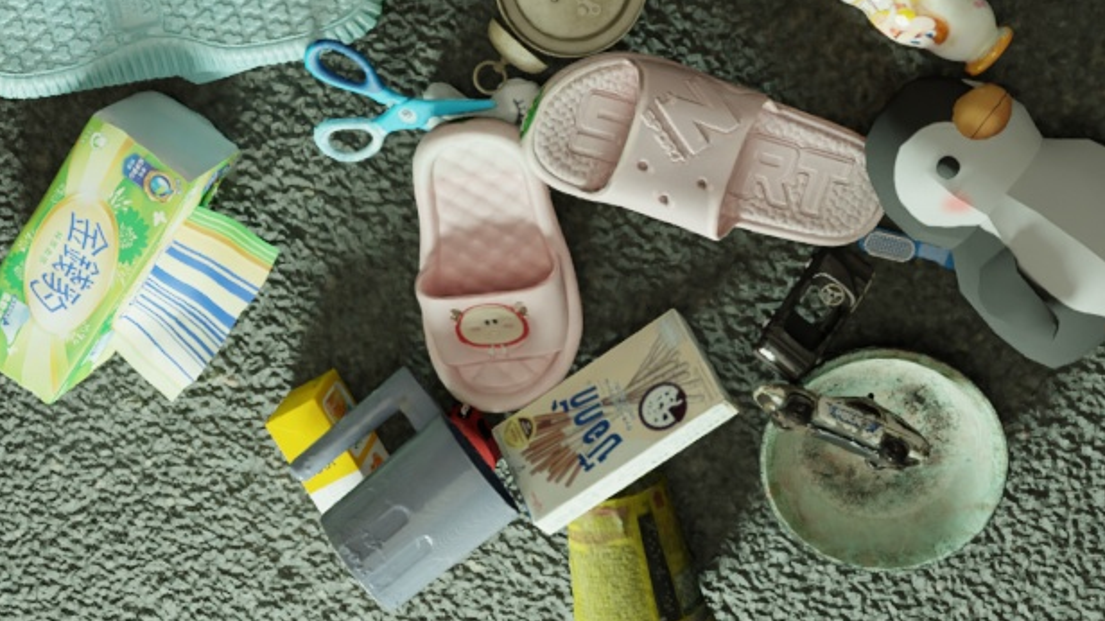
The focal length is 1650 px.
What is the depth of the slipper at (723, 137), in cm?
99.3
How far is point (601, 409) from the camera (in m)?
1.059
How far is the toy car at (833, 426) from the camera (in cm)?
102.9
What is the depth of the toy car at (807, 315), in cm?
104.2
